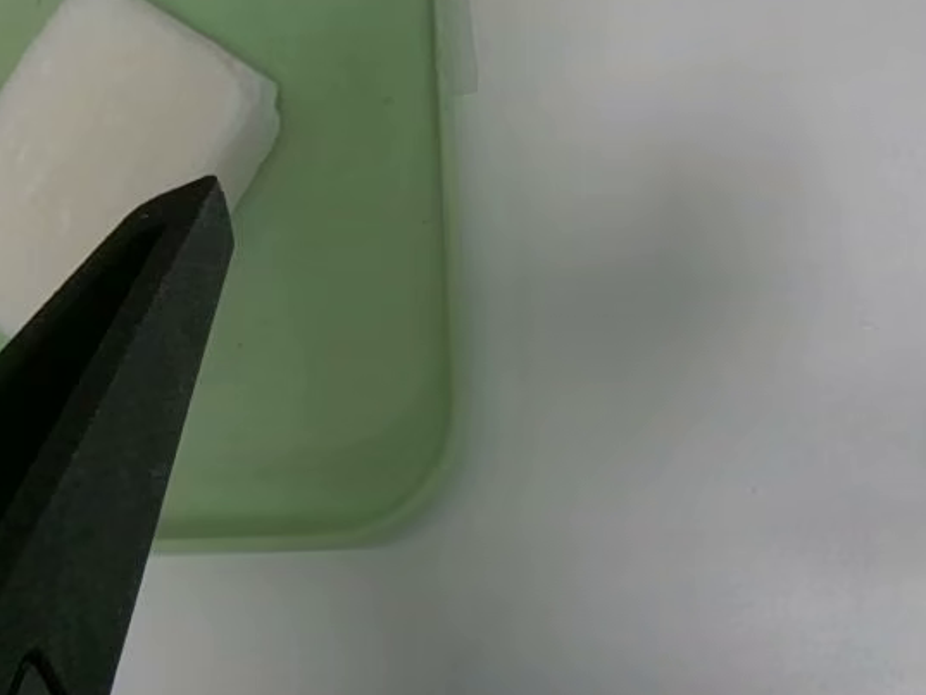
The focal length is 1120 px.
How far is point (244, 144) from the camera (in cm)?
27.0
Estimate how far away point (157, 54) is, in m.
0.27
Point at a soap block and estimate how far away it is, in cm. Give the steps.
Pixel: (130, 111)
Endpoints: (0, 331), (194, 31)
Apparent size = sqrt((194 - 0)**2 + (331 - 31)**2) = 357 px
Physical size ~ 8.4 cm
Distance from the camera = focal length * physical size / apparent size = 1120 * 8.4 / 357 = 26.4 cm
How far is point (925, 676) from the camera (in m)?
0.25
